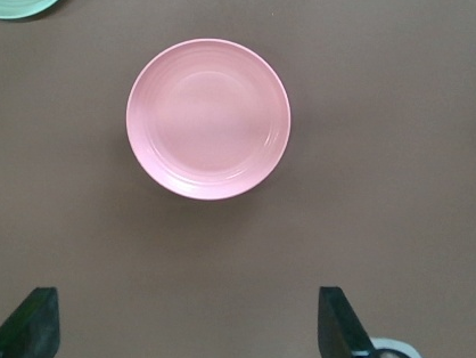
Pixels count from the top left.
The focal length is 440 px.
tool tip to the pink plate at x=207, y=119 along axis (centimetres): 39.7
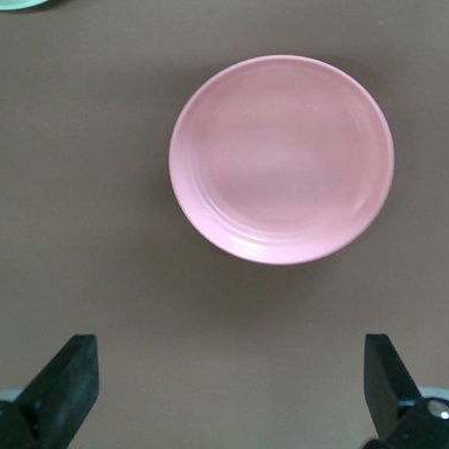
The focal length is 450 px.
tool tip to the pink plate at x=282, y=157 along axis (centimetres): 26.6
